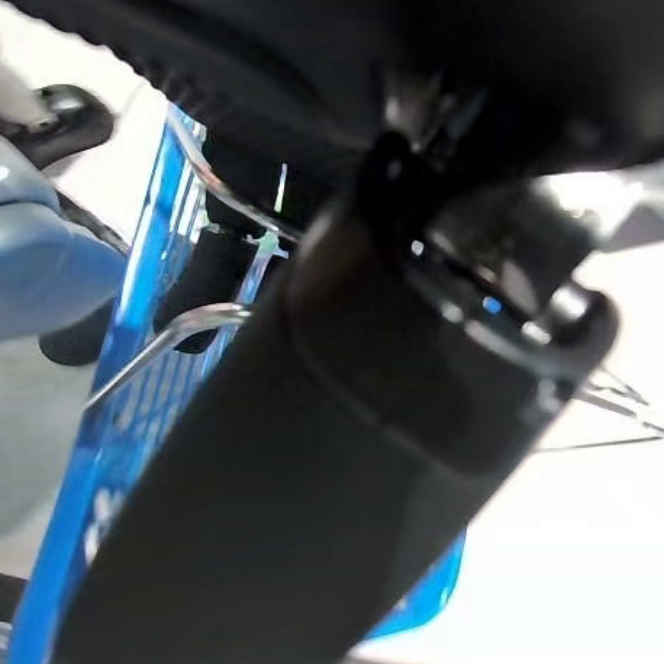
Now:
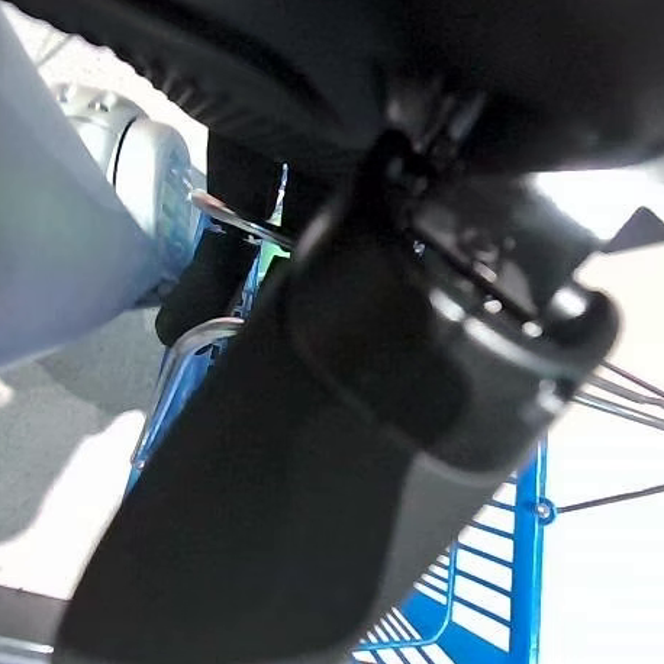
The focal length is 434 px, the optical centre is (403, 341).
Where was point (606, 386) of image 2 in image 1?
hidden
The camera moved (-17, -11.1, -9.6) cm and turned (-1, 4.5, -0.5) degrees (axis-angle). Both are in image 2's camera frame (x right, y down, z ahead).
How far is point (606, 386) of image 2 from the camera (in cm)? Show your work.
Match in image 1: hidden, so can't triangulate
Depth by eye ~ 74.4 cm
